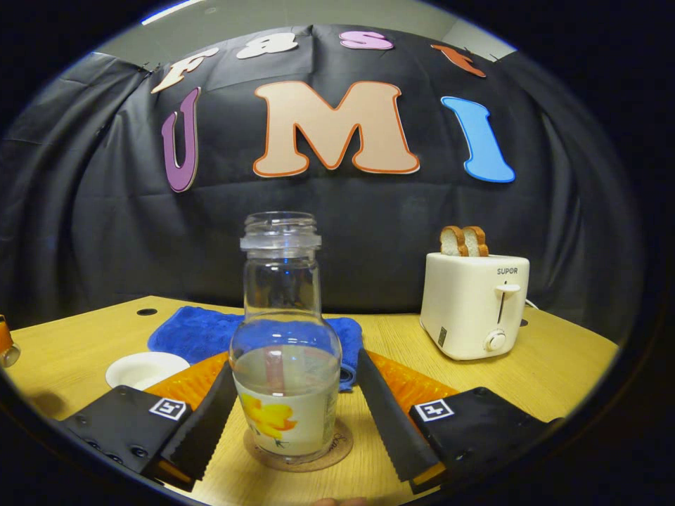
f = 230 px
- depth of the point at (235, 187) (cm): 49.3
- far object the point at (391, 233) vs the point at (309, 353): point at (391, 233)
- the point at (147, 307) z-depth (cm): 42.8
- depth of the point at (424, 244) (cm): 49.1
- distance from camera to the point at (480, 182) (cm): 45.4
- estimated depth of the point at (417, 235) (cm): 48.9
